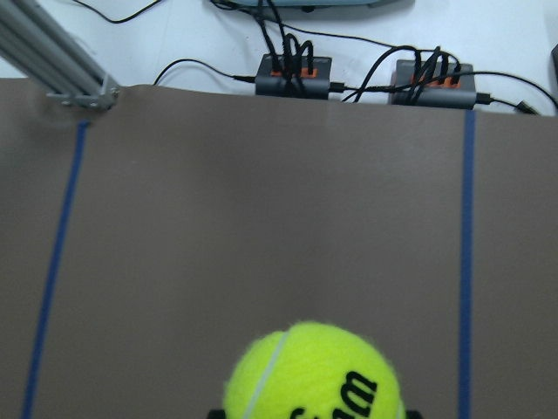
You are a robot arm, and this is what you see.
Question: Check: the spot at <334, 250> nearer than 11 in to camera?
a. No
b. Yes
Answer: a.

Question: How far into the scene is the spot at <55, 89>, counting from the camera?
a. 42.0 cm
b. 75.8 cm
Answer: a.

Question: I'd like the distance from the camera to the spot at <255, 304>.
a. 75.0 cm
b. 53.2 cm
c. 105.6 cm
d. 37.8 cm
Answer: d.

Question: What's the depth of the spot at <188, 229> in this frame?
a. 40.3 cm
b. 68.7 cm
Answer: a.

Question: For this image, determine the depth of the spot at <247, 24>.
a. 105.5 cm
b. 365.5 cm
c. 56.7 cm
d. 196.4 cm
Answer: c.

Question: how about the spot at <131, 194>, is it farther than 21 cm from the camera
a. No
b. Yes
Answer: b.

